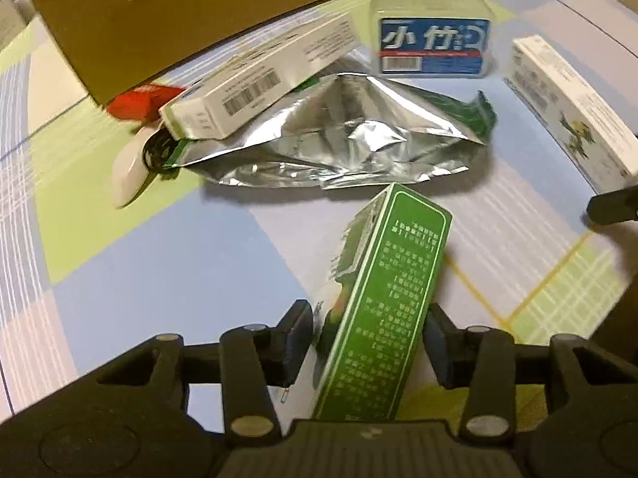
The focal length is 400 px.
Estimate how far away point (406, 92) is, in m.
0.214
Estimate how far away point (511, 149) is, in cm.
25.4
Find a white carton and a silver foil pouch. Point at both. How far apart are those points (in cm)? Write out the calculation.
White carton: at (581, 122), depth ≈ 21.5 cm
Silver foil pouch: at (348, 129), depth ≈ 22.1 cm
Offset across the image ≈ 14.0 cm
Depth offset = 22.1 − 21.5 = 0.6 cm
Straight-line distance = √(offset across the image² + depth offset²) = √(14.0² + 0.6²) = 14.0 cm
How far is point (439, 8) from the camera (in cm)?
24.4
